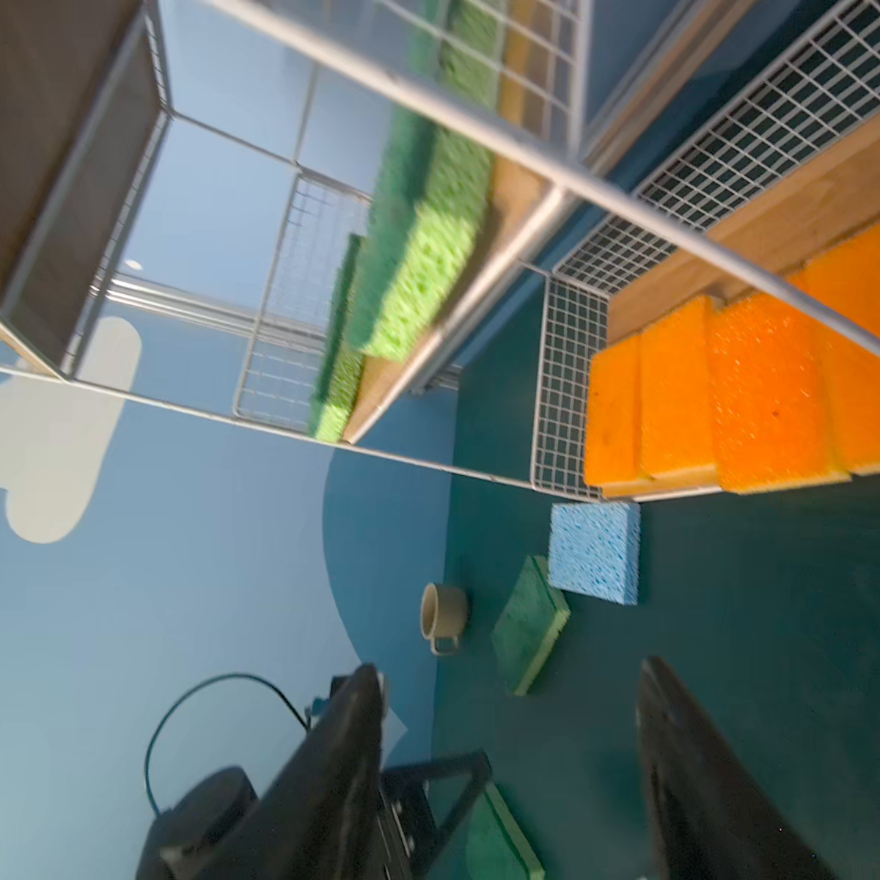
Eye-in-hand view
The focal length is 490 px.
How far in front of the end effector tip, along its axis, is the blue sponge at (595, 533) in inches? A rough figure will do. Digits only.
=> 11
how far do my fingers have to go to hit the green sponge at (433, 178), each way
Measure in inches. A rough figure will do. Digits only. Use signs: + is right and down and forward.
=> -1, -3, 2
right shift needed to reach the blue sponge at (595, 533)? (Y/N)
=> Y
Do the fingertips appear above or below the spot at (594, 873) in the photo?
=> above
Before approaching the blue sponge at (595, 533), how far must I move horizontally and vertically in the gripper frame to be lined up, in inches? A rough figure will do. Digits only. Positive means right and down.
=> 3, 8
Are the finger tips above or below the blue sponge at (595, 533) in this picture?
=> below
